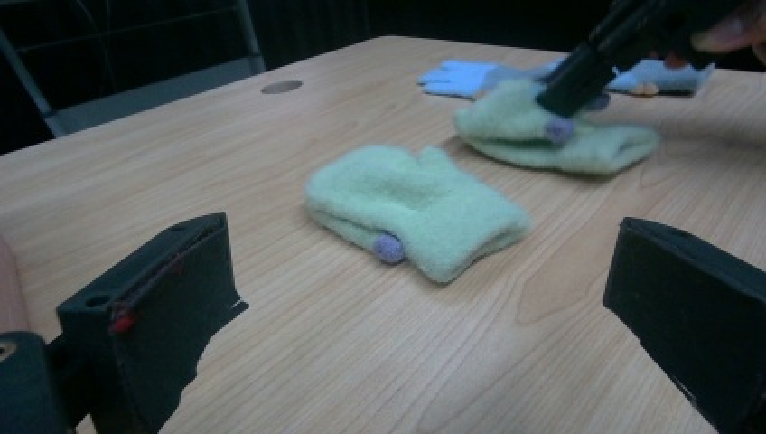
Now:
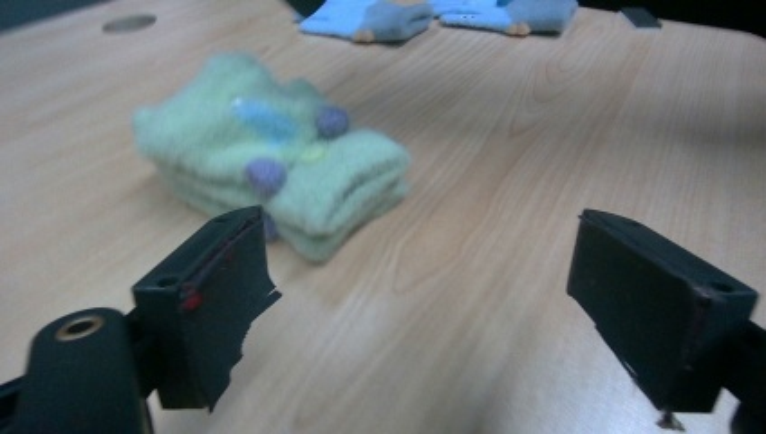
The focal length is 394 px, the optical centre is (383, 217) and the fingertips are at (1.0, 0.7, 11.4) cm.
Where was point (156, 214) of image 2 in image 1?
[296, 232]
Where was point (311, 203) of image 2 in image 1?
[438, 244]
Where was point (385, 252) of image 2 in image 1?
[508, 285]
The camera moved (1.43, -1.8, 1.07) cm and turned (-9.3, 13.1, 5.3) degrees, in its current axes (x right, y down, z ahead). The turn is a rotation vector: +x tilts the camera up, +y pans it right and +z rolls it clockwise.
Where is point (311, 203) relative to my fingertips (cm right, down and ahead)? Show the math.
Same point in image 1: (438, 244)
Lens distortion: small
Corrected for the turn = (438, 244) rotated by (9.3, -13.1, -5.3) degrees = (347, 179)
Shift in x = 347 − 311 = 36 px
Pixels from centre = 347 − 383 = -36 px
Depth = (focal length × move right − pixels from centre × move ahead) ÷ shift = (394 × 1.43 − (-36) × 1.07) ÷ 36 = (563.42 − (-38.52)) ÷ 36 = 601.94 ÷ 36 = 16.7 cm
Right of the camera = (x − centre x) × depth ÷ focal length = (311 − 383) × 16.7 ÷ 394 = -3.1 cm
Down from the camera = (y − centre y) × depth ÷ focal length = (203 − 217) × 16.7 ÷ 394 = -0.6 cm
Offset = (right, down, depth) − fingertips = (-3.1, -0.6, 16.7) − (1.0, 0.7, 11.4) = (-4.1, -1.3, 5.3) cm
Between the fingers? no
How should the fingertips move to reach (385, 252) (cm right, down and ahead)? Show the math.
Same point in image 1: (508, 285)
Lens distortion: small
Corrected for the turn = (508, 285) rotated by (9.3, -13.1, -5.3) degrees = (416, 212)
Shift in y = 212 − 252 = -40 px
Pixels from centre = 212 − 217 = -5 px
Depth = (focal length × move down − pixels from centre × move ahead) ÷ shift = (394 × (-1.8) − (-5) × 1.07) ÷ (-40) = (-709.2 − (-5.35)) ÷ (-40) = -703.85 ÷ (-40) = 17.6 cm
Right of the camera = (x − centre x) × depth ÷ focal length = (385 − 383) × 17.6 ÷ 394 = 0.1 cm
Down from the camera = (y − centre y) × depth ÷ focal length = (252 − 217) × 17.6 ÷ 394 = 1.6 cm
Offset = (right, down, depth) − fingertips = (0.1, 1.6, 17.6) − (1.0, 0.7, 11.4) = (-0.9, 0.9, 6.2) cm
Between the fingers? no
